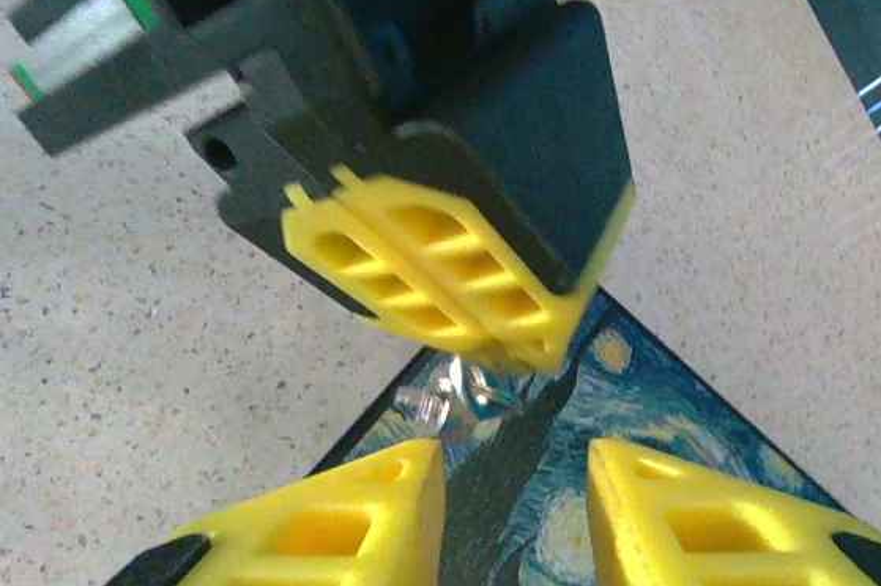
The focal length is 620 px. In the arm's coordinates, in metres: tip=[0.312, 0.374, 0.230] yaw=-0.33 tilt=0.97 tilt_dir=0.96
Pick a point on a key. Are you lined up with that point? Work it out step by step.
Key: pixel (462, 389)
Going straight down, the gripper lands at: (336, 517)
Gap right in the picture ≈ 0.031 m
Gap up in the picture ≈ 0.042 m
Picture right, in the arm's axes = (cos(yaw), sin(yaw)) = (cos(-0.33), sin(-0.33)) = (0.946, -0.324)
Picture up, in the arm's axes = (-sin(yaw), cos(yaw)) = (0.324, 0.946)
Move = gap right · picture right + gap up · picture up = 0.031 · (0.946, -0.324) + 0.042 · (0.324, 0.946) = (0.043, 0.030) m
Goal = tip + move = (0.312, 0.374) + (0.043, 0.030) = (0.355, 0.404) m
Length of the move = √(0.043² + 0.030²) = 0.052 m
Lined up (within 0.02 m)? 0.052 ≥ 0.02, so no
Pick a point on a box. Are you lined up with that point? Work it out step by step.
Box: pixel (681, 400)
Going straight down, the gripper lands at: (336, 517)
Gap right in the picture ≈ 0.128 m
Gap up in the picture ≈ 0.044 m
Picture right, in the arm's axes = (cos(yaw), sin(yaw)) = (cos(-0.33), sin(-0.33)) = (0.946, -0.324)
Picture up, in the arm's axes = (-sin(yaw), cos(yaw)) = (0.324, 0.946)
Move = gap right · picture right + gap up · picture up = 0.128 · (0.946, -0.324) + 0.044 · (0.324, 0.946) = (0.135, 0.000) m
Goal = tip + move = (0.312, 0.374) + (0.135, 0.000) = (0.447, 0.374) m
Length of the move = √(0.135² + 0.000²) = 0.135 m
Lined up (within 0.02 m)? 0.135 ≥ 0.02, so no
